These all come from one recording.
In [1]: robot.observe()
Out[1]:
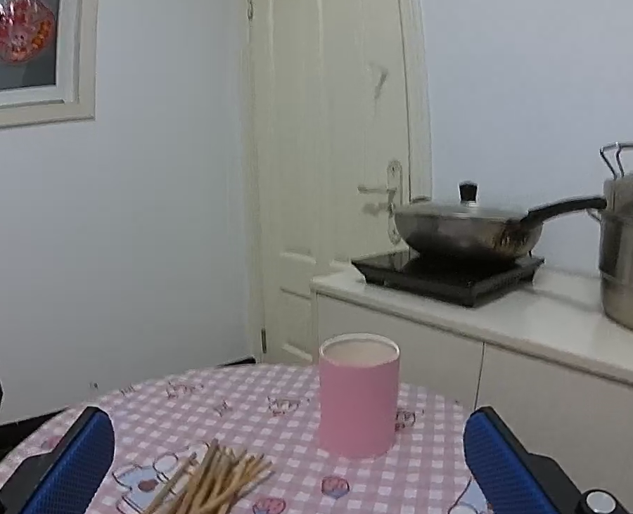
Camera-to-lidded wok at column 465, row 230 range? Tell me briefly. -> 2.4 ft, roughly.
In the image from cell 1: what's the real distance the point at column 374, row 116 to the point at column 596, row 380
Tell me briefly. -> The distance is about 3.5 ft.
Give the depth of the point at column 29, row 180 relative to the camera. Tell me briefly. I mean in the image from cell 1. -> Looks like 4.5 ft.
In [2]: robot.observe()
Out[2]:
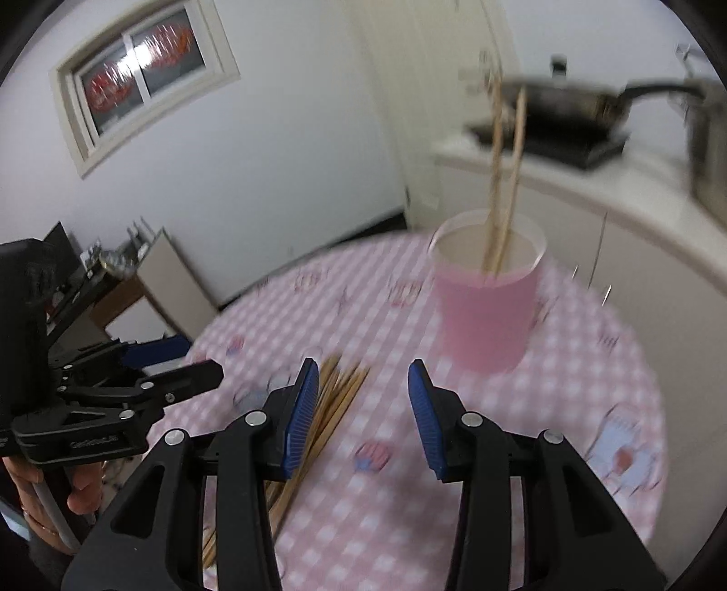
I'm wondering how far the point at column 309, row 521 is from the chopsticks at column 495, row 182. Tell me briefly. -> They're about 0.9 ft apart.
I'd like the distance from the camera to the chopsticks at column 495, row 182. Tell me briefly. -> Estimated at 0.6 ft.
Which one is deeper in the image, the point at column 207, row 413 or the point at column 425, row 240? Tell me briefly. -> The point at column 425, row 240 is further.
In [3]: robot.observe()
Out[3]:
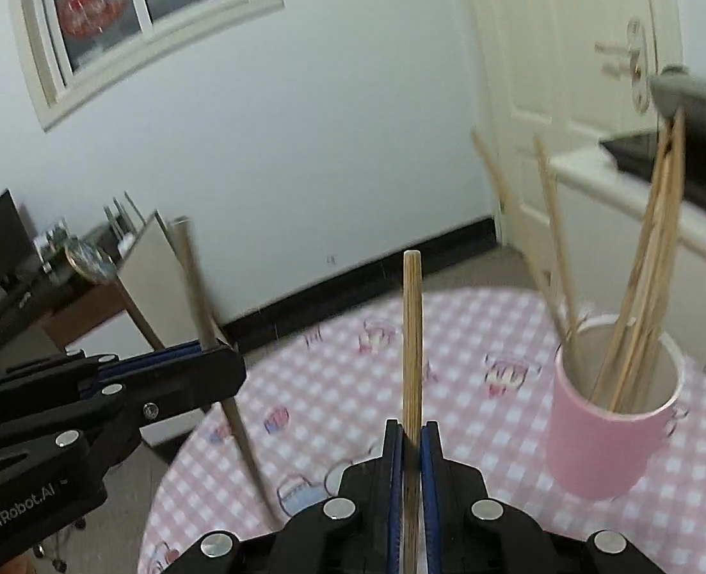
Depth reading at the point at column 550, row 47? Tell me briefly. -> About 3.1 ft from the camera.
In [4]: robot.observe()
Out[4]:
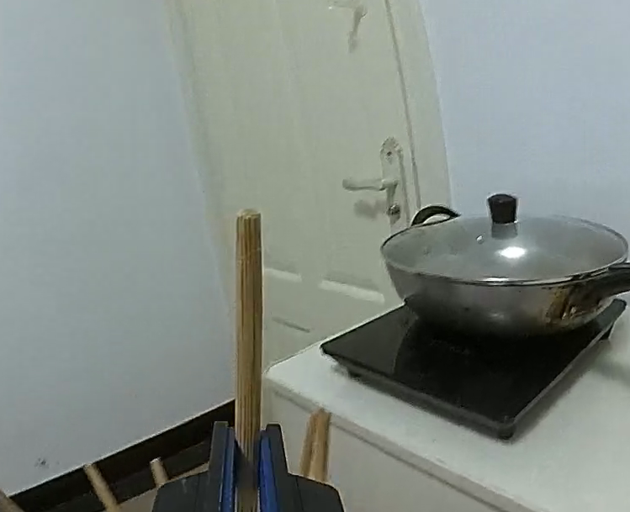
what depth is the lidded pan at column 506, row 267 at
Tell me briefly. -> Approximately 1.8 ft.
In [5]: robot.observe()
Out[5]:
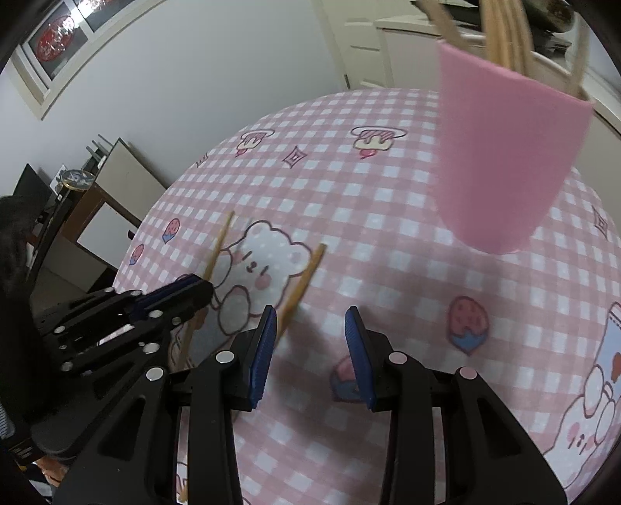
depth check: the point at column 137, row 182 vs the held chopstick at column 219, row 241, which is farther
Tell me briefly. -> The point at column 137, row 182, by depth.
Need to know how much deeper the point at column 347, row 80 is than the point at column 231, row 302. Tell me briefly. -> 3.6 ft behind.
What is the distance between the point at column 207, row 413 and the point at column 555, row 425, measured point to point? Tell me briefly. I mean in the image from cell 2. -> Close to 1.1 ft.
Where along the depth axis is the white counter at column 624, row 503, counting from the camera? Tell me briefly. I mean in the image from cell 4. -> It's 1.1 ft away.
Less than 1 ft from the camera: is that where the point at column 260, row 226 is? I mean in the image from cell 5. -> Yes.
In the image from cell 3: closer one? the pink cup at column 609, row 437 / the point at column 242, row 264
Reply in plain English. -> The pink cup at column 609, row 437, by the look of it.
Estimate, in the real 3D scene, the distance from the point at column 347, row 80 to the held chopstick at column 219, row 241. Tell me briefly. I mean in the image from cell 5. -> About 5.2 ft.
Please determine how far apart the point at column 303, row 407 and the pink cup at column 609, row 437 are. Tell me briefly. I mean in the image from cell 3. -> About 0.9 ft, straight-line.
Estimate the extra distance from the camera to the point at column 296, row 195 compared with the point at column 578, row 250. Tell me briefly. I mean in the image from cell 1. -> 2.6 ft more distance.
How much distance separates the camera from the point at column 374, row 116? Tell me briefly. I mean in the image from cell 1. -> Estimated at 4.3 ft.
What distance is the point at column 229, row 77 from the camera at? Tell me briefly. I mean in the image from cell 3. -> Maybe 4.2 ft.
